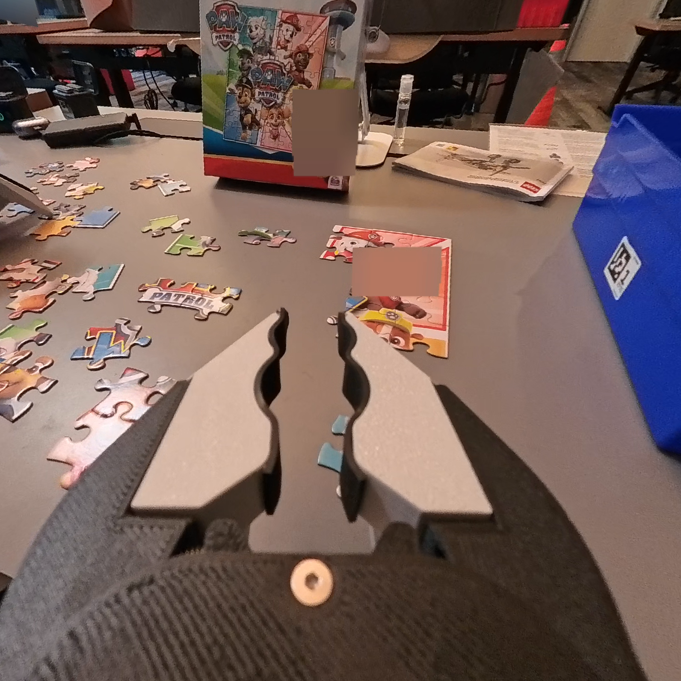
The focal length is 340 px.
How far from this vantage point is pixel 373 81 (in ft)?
6.58

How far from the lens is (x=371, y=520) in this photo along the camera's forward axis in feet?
0.25

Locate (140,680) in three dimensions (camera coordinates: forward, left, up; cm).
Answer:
(3.9, 2.4, -4.1)

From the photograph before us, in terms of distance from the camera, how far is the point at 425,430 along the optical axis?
81 millimetres

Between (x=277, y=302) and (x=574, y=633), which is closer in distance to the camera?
(x=574, y=633)

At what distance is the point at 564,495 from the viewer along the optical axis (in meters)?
0.18

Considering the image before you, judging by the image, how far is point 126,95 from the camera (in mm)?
2098

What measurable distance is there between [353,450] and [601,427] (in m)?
0.19

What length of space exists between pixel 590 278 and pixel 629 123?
116 mm

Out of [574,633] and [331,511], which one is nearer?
[574,633]

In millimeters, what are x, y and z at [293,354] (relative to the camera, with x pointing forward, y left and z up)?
(233, 34, -11)

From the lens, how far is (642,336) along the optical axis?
22.3cm

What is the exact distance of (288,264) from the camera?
0.31 meters

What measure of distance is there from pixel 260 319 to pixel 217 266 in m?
0.09

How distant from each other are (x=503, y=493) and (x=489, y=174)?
48.3 cm

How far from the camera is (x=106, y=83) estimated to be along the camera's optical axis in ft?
7.73

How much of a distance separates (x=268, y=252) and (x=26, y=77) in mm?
3541

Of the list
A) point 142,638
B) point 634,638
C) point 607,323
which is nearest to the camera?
point 142,638

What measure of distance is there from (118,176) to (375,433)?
55.2 cm

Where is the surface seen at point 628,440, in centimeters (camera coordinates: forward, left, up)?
(20.0, -15.4, -5.5)

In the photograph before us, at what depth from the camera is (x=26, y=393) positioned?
200mm

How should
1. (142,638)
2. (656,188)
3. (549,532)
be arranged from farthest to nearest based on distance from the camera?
(656,188) → (549,532) → (142,638)

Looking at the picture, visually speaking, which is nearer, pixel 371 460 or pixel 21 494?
pixel 371 460
